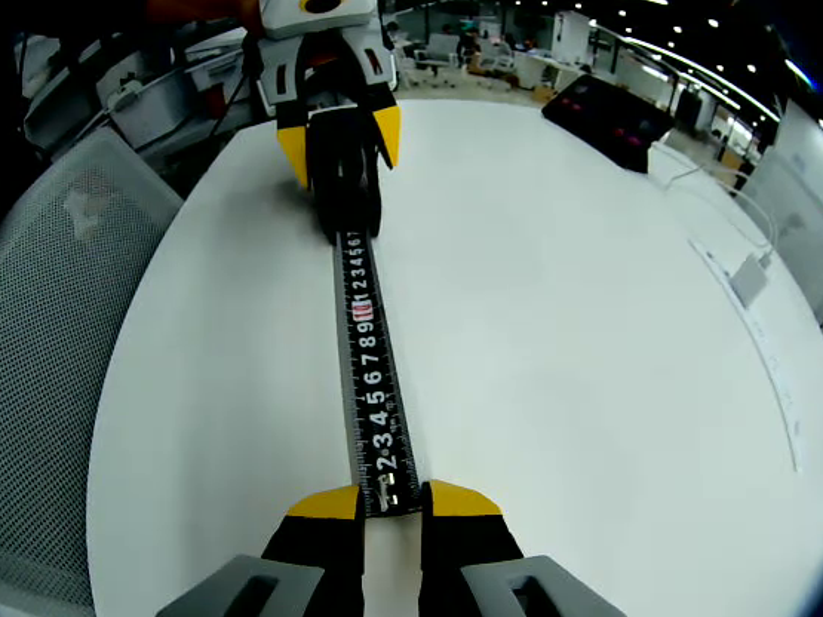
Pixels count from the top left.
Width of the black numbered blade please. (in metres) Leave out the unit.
0.025
